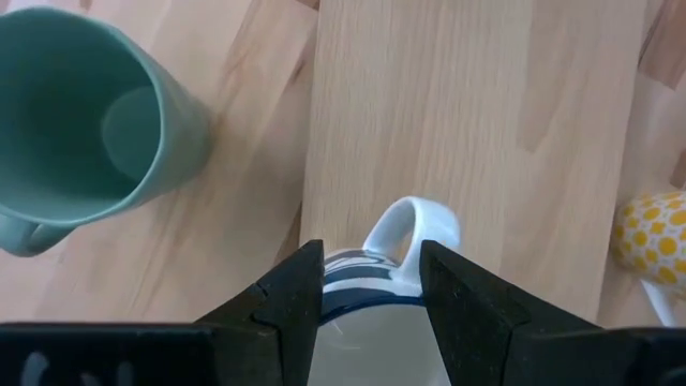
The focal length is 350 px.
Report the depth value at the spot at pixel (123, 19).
Around 0.226 metres.
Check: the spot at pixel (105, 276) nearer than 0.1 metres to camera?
Nope.
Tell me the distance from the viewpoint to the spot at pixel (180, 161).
Around 0.173 metres.
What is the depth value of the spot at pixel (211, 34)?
Around 0.232 metres.
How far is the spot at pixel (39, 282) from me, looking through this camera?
Around 0.237 metres.
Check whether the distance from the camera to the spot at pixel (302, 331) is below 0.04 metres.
Nope.
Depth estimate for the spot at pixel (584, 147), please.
Around 0.214 metres.
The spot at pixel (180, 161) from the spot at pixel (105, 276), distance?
Around 0.131 metres.
